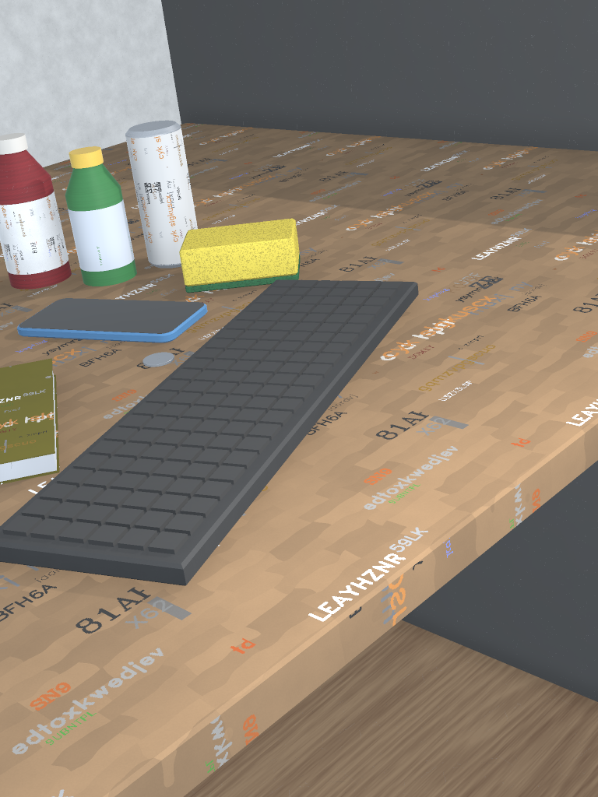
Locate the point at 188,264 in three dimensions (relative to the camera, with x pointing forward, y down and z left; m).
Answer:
(1.035, -0.121, 0.100)

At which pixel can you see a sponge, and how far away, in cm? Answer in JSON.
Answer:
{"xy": [240, 255], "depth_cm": 103.0}

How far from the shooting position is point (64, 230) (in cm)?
130.0

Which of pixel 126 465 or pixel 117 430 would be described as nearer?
pixel 126 465

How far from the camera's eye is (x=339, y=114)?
1579 mm

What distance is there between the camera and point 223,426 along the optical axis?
2.445 ft

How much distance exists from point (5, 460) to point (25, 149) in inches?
17.53

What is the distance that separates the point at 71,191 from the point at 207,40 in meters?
0.72

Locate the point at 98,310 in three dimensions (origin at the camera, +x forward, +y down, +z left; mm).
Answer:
(1008, -77, 176)

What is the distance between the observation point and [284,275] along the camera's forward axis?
40.87 inches

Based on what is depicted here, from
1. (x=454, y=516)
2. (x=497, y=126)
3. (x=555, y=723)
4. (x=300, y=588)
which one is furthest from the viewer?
(x=555, y=723)

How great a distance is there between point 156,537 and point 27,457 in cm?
15.5

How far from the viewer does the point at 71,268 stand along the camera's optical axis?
3.810ft

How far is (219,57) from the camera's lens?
169.5 cm

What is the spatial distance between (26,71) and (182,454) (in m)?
3.24

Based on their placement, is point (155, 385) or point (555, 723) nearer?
point (155, 385)

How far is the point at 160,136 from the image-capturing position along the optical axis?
3.501 feet

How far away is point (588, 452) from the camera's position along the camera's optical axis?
723 mm

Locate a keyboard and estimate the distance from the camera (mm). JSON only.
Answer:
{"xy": [206, 436], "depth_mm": 733}
